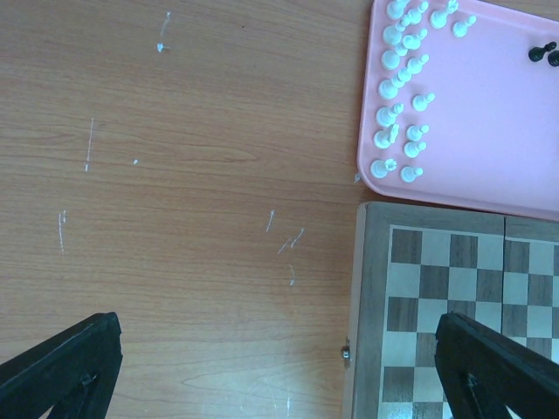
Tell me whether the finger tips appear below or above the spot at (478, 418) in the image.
In the image, the finger tips are above the spot at (478, 418).

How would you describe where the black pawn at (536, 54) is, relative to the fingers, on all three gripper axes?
28.3 cm right, 7.2 cm up and 33.9 cm forward, relative to the hand.

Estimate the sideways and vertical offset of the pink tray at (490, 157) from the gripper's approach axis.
The alignment correction needed for the pink tray at (490, 157) in the tool frame is 22.5 cm right and 2.8 cm down.

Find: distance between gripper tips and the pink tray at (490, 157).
Estimated at 36.0 cm.

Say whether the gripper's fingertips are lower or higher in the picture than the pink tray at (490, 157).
The gripper's fingertips are lower in the picture.

